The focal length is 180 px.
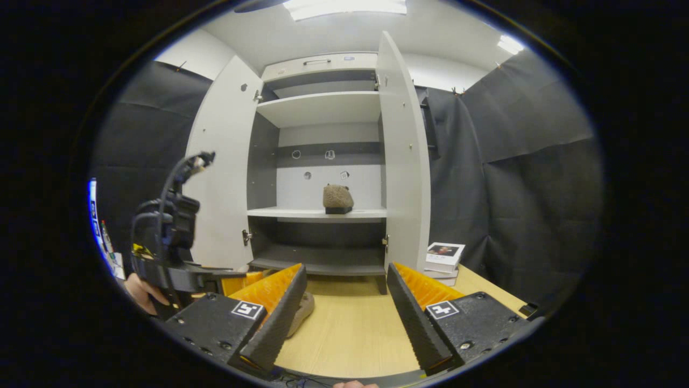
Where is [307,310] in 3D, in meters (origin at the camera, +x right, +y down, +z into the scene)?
(-0.098, 0.326, 0.346)

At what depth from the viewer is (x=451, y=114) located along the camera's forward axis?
93.3cm

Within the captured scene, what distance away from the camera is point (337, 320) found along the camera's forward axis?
35.2 cm

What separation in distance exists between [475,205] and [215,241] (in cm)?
136.8

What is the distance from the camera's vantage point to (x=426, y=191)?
224mm

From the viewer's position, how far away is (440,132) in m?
0.964

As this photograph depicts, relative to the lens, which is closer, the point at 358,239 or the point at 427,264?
the point at 427,264

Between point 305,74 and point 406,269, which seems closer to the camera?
point 406,269

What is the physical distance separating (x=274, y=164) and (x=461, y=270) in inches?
39.09

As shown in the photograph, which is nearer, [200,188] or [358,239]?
[200,188]

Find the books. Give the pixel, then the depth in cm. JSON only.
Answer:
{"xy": [443, 258], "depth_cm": 52.5}

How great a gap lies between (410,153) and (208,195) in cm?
47.5

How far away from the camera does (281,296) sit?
92 millimetres

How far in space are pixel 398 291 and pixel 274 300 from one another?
0.088m

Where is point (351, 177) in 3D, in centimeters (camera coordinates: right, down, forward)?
(2.4, -10.1, 74.3)

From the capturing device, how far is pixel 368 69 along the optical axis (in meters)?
0.472

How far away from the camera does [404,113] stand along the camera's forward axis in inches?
10.63

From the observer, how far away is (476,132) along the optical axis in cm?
87.0
